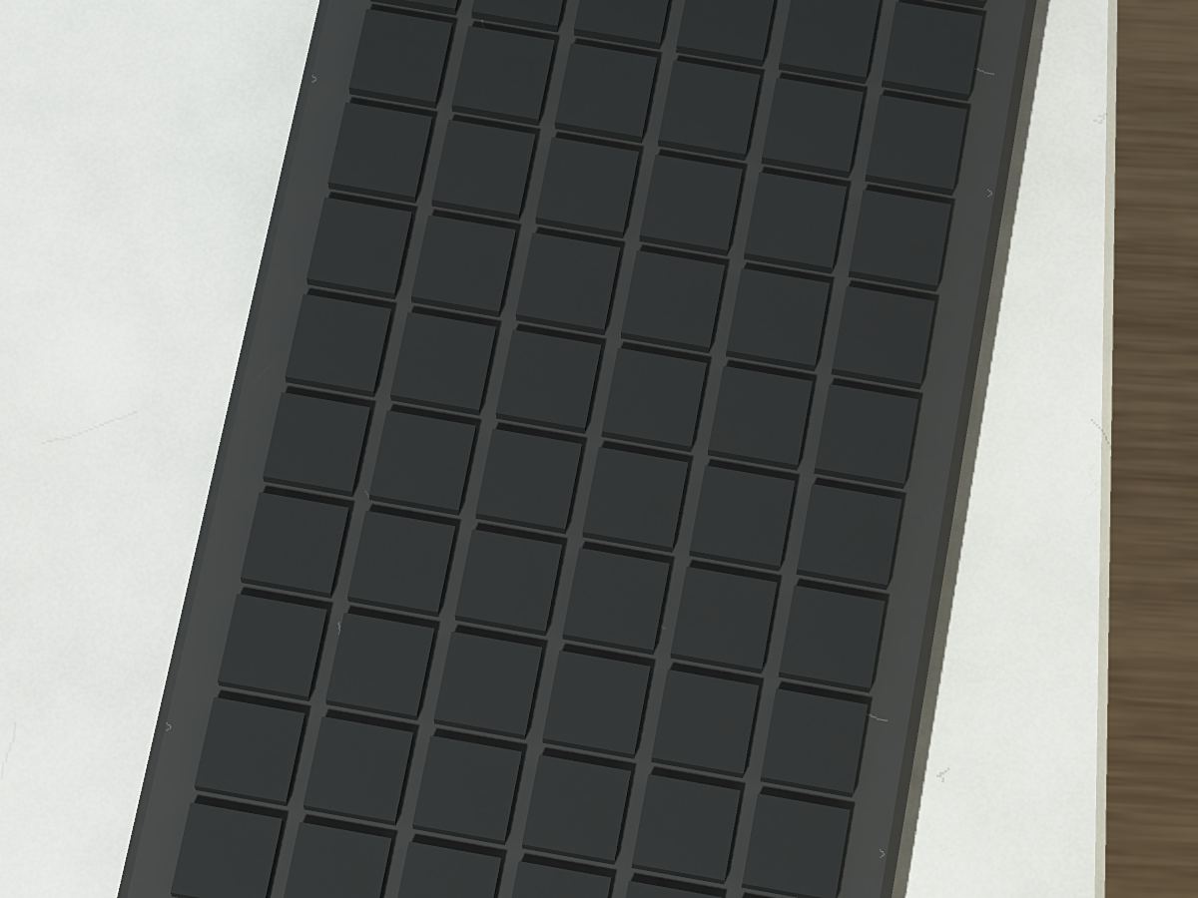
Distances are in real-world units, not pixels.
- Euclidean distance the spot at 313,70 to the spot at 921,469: 13.3 centimeters.
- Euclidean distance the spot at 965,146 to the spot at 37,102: 17.2 centimeters.
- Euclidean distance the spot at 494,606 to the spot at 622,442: 3.9 centimeters.
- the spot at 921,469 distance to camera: 73.6 centimeters.
